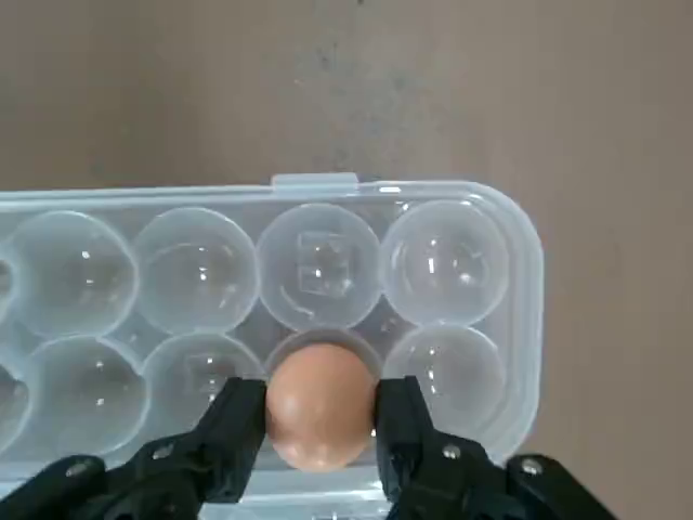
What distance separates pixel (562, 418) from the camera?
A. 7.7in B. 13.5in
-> A
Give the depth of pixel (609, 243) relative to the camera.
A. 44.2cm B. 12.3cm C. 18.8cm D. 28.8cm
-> C
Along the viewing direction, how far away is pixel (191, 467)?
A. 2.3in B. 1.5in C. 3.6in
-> C
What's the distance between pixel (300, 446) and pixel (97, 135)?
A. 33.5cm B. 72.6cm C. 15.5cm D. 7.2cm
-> C
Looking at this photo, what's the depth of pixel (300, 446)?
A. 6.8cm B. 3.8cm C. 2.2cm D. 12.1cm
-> D
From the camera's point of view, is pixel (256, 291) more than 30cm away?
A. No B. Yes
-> A
